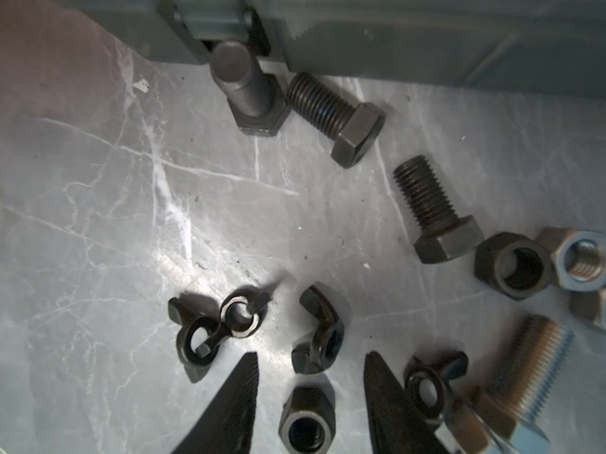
I want to know how far the spot at (323, 288) is from the camera.
=> 12.4cm
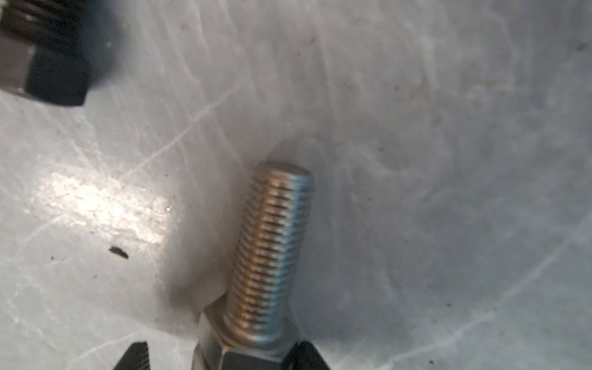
I want to know how far the spot at (462, 277) is from the camera.
=> 10.6cm
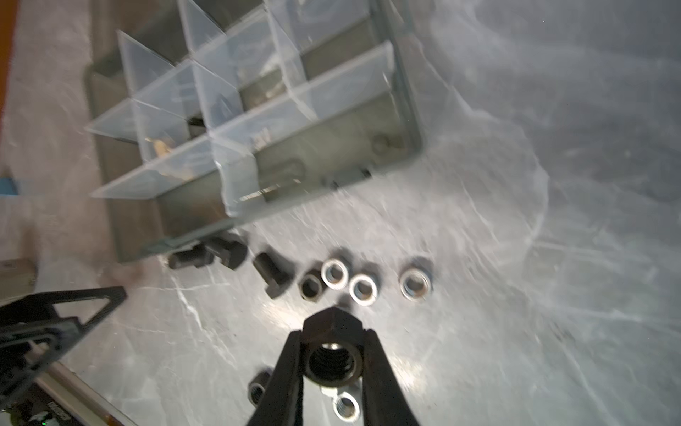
I want to know how far the spot at (137, 114) is from the camera.
=> 21.2cm
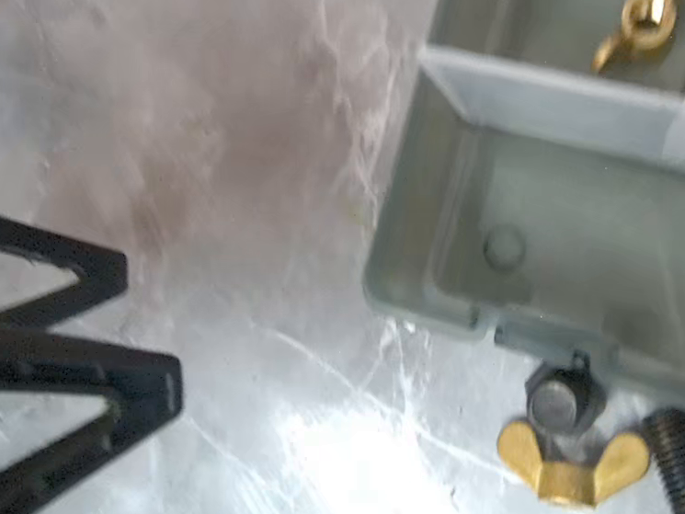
I want to know how far the spot at (677, 17) is from the camera.
=> 18.0cm
